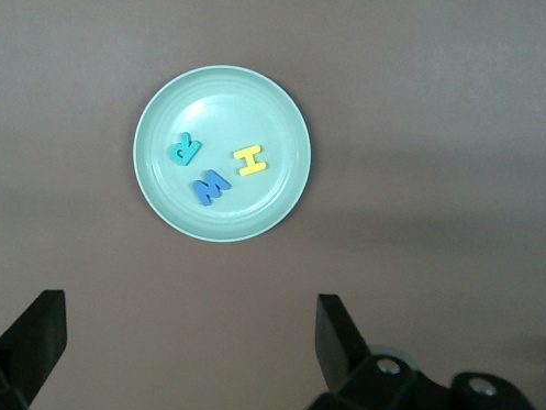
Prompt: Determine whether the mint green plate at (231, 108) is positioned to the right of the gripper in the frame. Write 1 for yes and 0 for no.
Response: 1

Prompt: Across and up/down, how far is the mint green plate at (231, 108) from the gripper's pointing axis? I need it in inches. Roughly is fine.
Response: right by 1 inch, up by 3 inches

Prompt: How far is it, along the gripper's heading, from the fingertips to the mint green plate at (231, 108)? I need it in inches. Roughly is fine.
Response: 13 inches

